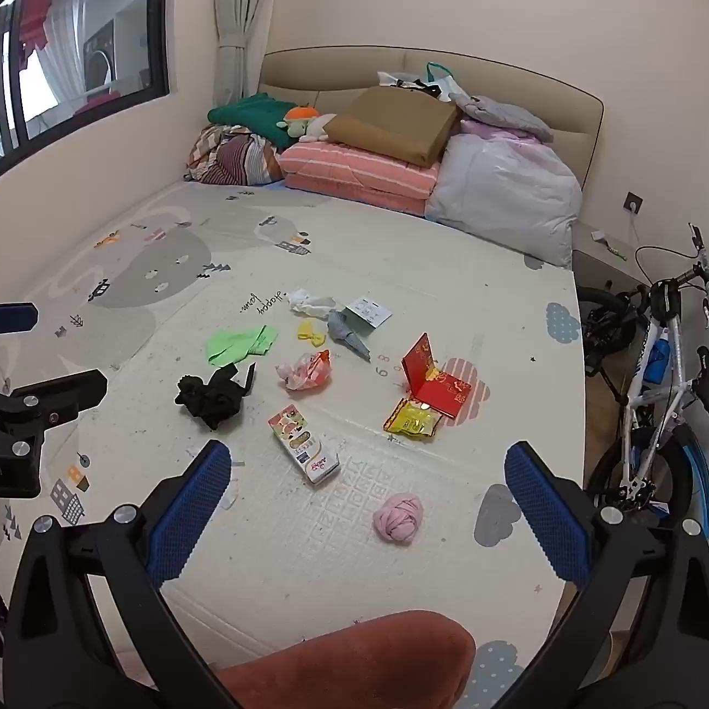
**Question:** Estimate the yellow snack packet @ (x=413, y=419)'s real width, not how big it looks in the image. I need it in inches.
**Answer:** about 3.0 inches

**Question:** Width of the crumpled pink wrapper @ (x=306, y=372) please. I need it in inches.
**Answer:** about 2.2 inches

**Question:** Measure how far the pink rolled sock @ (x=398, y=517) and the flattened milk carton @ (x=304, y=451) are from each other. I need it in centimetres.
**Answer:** about 16.4 centimetres

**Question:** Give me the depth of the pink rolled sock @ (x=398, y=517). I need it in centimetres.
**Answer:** about 40.2 centimetres

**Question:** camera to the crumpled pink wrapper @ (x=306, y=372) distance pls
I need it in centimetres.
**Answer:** about 55.2 centimetres

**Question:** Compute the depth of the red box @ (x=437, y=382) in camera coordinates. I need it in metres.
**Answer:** about 0.611 metres

